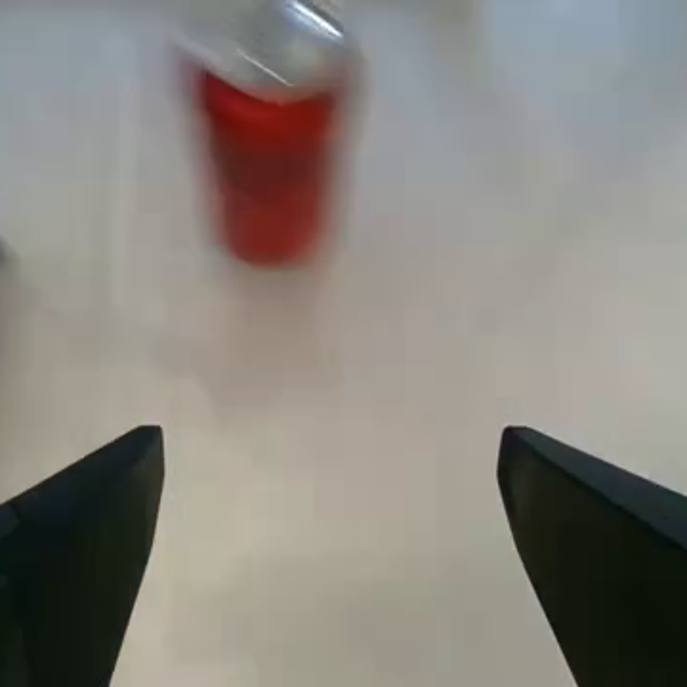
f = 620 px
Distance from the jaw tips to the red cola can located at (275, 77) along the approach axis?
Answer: About 13.4 cm
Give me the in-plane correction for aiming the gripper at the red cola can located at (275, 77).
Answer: 0.4 cm left / 7.1 cm up
